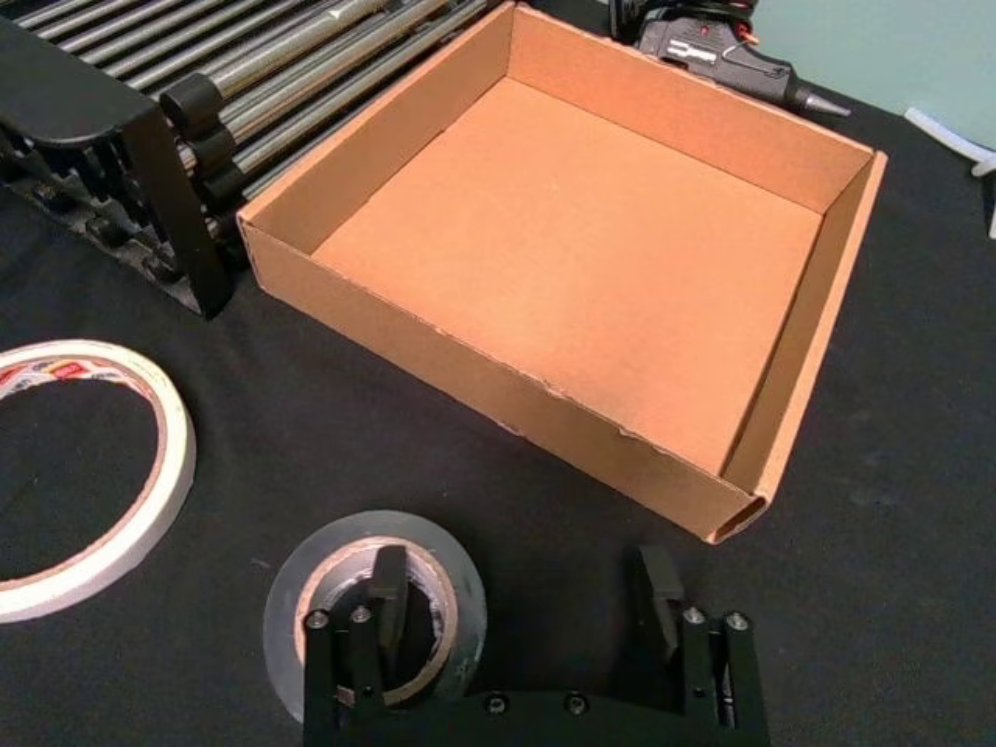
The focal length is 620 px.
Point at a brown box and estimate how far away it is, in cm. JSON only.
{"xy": [570, 251], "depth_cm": 27.5}
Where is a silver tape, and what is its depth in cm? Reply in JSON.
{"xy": [459, 564], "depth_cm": 18.2}
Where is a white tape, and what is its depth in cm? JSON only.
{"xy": [95, 467], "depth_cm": 20.0}
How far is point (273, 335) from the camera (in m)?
0.24
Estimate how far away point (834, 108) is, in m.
0.34
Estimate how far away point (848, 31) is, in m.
0.35
